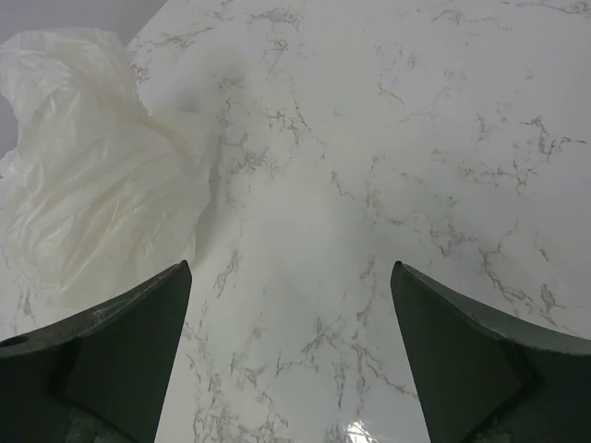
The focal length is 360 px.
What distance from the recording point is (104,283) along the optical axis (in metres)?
0.246

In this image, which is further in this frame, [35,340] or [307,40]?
[307,40]

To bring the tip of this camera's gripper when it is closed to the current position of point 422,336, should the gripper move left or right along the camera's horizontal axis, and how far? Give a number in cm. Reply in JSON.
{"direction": "right", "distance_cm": 4.4}

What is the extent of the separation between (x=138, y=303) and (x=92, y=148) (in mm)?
157

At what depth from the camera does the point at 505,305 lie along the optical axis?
0.184 meters

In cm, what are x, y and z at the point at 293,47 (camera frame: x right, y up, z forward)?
(-0.1, 15.9, 32.7)

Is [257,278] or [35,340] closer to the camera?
[35,340]

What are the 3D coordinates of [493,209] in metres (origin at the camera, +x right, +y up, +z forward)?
(0.112, 0.007, 0.201)

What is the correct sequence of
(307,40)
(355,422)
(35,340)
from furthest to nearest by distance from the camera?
(307,40), (355,422), (35,340)

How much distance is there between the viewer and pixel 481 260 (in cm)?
19.6

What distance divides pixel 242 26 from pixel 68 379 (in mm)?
388

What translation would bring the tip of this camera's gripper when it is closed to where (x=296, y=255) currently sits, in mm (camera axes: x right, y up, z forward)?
(4, -3, 108)

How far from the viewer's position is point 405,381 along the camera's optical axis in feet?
0.647

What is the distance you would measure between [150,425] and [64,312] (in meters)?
0.340

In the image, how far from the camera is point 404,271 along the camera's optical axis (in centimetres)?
13.8

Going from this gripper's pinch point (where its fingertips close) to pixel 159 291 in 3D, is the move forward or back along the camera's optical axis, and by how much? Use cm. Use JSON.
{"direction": "back", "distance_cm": 3.2}

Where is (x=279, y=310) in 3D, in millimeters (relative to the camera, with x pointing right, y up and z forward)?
(-10, -61, 251)

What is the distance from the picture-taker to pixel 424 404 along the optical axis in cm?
11.6

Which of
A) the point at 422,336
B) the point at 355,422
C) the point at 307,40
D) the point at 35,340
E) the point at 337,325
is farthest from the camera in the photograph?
the point at 307,40

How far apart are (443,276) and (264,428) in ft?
0.484

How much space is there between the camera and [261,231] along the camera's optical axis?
28.0 cm

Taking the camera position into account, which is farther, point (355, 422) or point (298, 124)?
point (298, 124)

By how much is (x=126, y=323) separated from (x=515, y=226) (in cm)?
19.3

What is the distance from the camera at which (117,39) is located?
0.263 meters

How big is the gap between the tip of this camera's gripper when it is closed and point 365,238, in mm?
99

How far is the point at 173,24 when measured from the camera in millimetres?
455

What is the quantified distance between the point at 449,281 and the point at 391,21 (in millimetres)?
205
